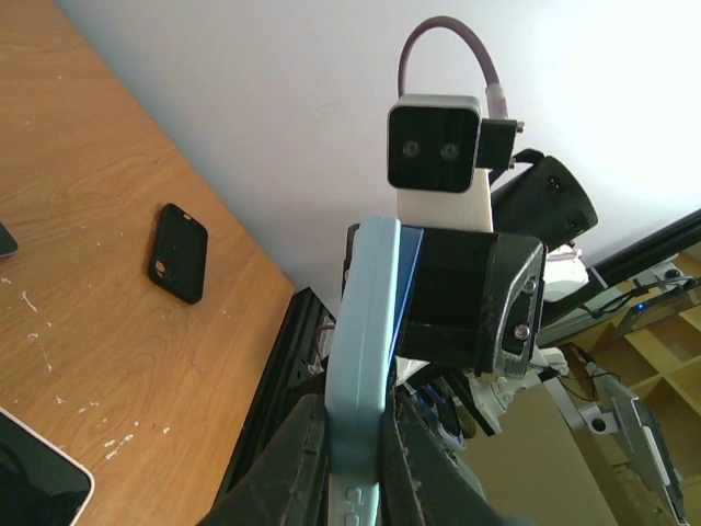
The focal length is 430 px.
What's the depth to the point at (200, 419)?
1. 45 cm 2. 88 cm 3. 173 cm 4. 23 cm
1. 45 cm
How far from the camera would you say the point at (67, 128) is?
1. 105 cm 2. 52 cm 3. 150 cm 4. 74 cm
2. 52 cm
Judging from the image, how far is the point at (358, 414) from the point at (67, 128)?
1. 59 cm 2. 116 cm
1. 59 cm
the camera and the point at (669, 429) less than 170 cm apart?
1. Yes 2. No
2. No
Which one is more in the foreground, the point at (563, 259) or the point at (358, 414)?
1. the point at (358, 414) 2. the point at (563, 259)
1. the point at (358, 414)
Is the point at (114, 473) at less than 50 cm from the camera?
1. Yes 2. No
1. Yes
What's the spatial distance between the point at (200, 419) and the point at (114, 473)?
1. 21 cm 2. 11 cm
2. 11 cm
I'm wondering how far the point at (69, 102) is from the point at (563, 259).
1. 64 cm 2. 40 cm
1. 64 cm
